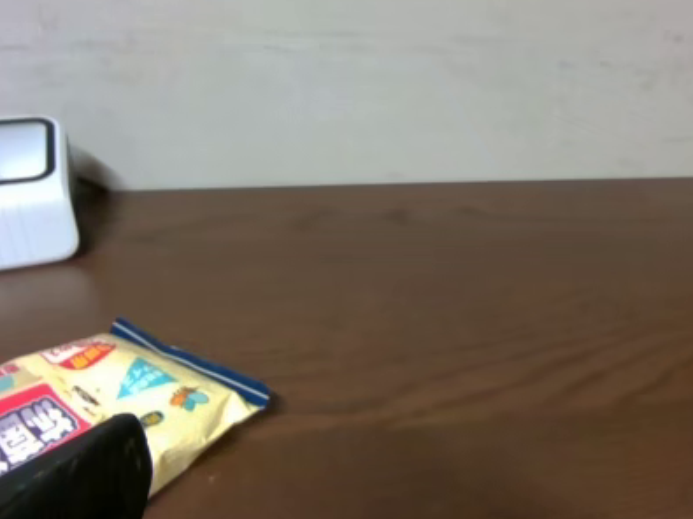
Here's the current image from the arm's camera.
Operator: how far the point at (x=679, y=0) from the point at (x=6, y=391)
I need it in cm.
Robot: Roughly 63.3 centimetres.
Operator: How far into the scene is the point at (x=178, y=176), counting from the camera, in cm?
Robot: Looks like 60.0 centimetres.
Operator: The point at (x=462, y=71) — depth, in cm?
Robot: Maybe 55.4 centimetres.
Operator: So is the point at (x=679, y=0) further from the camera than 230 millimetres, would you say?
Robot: yes
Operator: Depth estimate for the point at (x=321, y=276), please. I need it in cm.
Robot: Roughly 45.7 centimetres from the viewpoint.
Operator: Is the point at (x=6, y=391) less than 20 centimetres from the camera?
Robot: no
